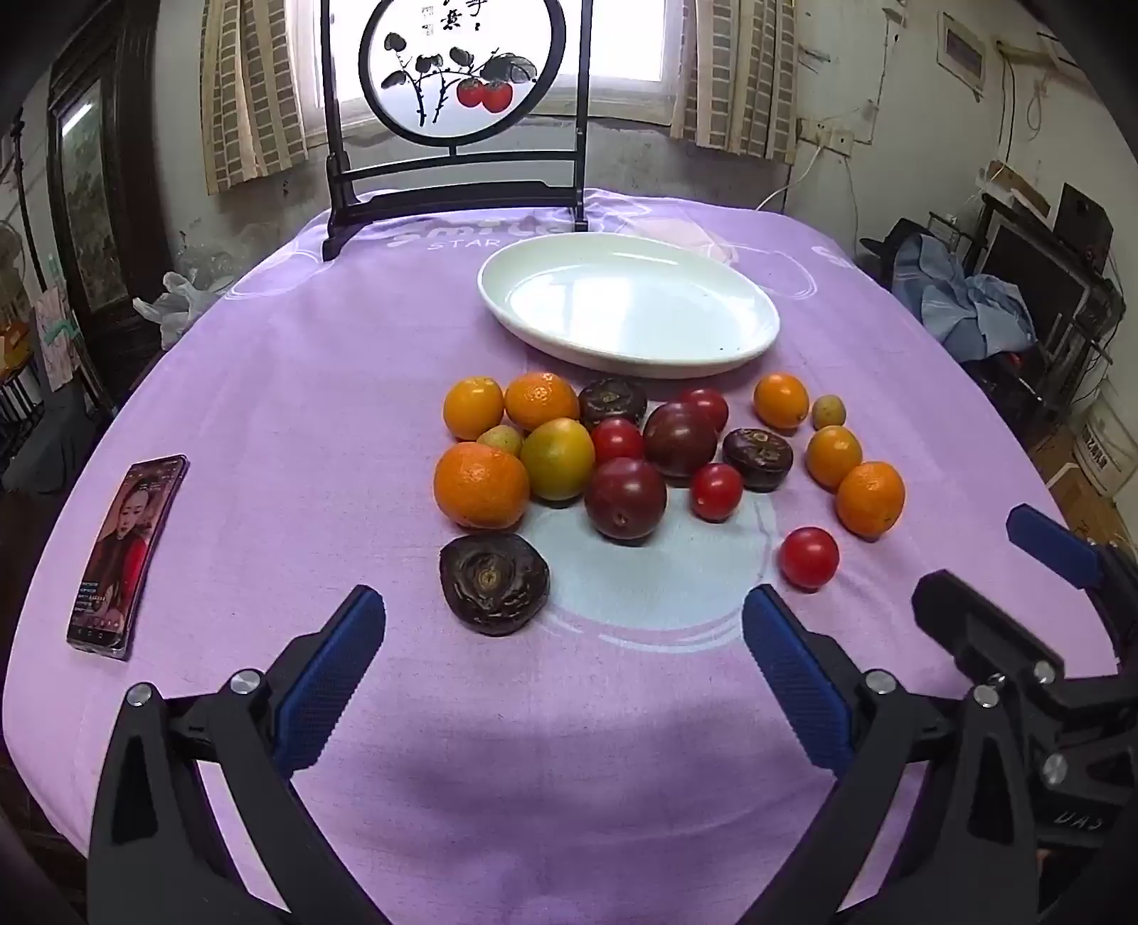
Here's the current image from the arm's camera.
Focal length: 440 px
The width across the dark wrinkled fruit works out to 5 centimetres.
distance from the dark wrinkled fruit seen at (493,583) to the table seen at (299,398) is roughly 22 centimetres
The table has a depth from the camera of 28 centimetres.
